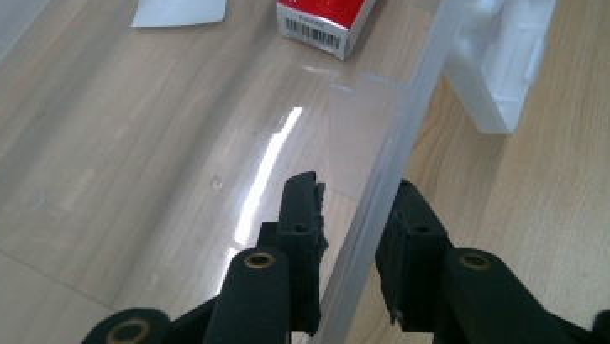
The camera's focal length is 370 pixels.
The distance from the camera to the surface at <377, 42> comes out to 7.9 inches.
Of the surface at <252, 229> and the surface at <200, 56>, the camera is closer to the surface at <252, 229>.
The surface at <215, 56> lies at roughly 7.9 inches from the camera.
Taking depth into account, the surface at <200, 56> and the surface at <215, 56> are 0.3 inches apart.
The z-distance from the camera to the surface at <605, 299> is 6.0 inches.
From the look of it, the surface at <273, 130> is 7.3 inches from the camera.
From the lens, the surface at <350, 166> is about 6.8 inches away.
